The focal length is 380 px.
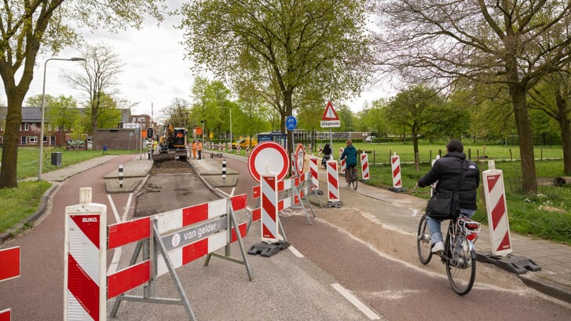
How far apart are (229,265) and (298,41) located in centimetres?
1383

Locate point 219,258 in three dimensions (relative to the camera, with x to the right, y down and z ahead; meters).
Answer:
(-1.03, 1.53, 5.90)

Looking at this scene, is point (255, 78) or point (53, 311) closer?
point (53, 311)

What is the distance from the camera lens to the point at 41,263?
580cm

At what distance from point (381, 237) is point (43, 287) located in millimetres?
5512

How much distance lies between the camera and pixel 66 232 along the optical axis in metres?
2.83

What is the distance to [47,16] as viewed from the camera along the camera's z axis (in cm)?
1333

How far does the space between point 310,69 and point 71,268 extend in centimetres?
1504

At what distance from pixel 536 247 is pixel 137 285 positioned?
614cm

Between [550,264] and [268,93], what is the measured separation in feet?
76.1

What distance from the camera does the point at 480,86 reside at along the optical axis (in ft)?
39.4

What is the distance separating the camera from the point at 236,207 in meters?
5.35

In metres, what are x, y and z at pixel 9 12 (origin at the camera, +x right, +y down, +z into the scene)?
(-8.60, -4.63, 11.80)

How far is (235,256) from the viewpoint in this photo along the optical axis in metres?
6.07

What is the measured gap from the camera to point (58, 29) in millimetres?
14195

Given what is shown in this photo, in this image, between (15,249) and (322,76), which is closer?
(15,249)

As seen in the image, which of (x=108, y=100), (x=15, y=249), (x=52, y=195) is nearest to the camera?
(x=15, y=249)

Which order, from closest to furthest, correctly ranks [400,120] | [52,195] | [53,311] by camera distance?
1. [53,311]
2. [52,195]
3. [400,120]

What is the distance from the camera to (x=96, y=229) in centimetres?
287

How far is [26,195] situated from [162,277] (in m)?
9.58

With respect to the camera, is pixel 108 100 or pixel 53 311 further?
pixel 108 100

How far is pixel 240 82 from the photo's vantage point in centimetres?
2089

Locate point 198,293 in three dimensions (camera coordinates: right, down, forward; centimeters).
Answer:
(-103, 157, 446)
